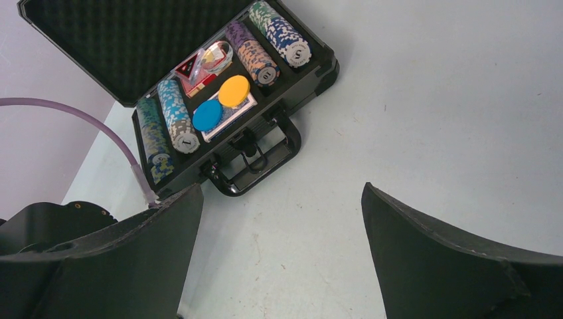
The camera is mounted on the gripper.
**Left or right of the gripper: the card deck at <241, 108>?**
Left

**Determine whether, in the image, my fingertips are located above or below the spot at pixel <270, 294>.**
Above

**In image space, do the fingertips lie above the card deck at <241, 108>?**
No

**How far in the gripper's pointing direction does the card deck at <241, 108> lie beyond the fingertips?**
22.1 cm

